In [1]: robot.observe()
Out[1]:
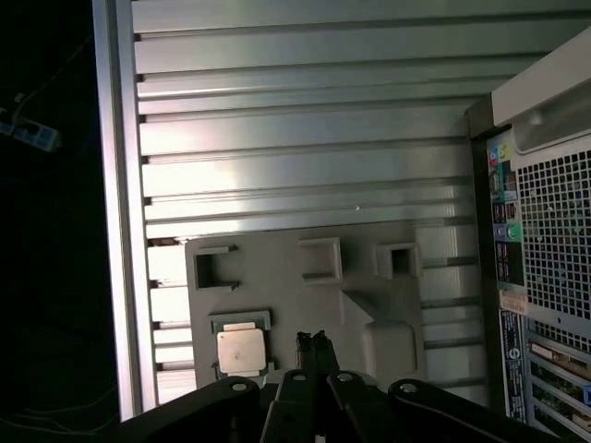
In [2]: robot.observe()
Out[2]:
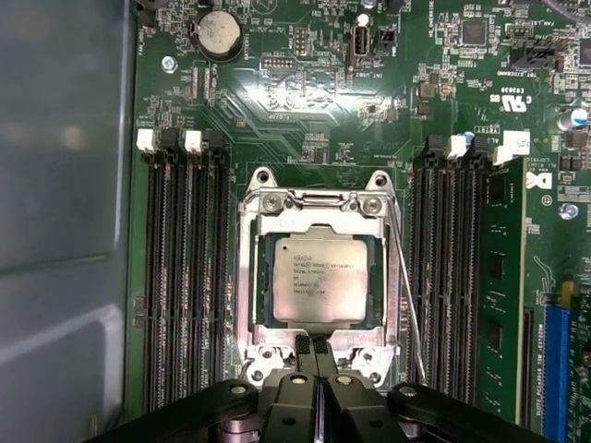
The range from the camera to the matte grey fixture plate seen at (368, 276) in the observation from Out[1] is 348 mm.
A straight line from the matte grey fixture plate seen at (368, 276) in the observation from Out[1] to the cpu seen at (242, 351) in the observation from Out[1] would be 136 mm long.
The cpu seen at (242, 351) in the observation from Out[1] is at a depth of 329 mm.
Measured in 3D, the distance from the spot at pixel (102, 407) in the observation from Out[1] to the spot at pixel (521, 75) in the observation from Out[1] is 1382 mm.
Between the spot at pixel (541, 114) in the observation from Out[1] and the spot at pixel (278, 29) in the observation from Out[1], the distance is 242 mm.
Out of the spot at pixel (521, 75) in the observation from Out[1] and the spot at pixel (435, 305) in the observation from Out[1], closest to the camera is the spot at pixel (521, 75) in the observation from Out[1].
